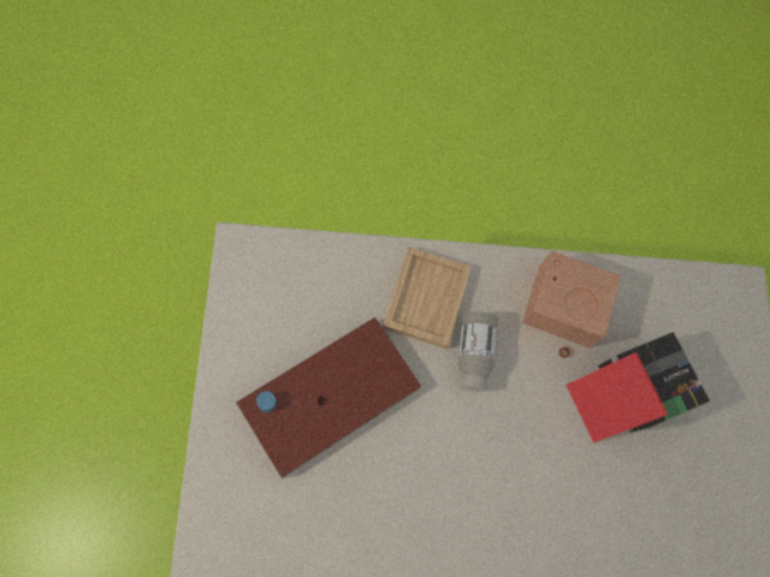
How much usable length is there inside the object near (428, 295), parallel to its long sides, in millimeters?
92
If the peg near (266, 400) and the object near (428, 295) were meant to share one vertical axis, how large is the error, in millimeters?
235
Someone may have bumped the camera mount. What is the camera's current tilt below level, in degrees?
72
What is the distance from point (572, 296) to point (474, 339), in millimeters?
132
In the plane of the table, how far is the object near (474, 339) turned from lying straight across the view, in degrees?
82
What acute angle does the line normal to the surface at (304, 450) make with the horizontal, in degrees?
89
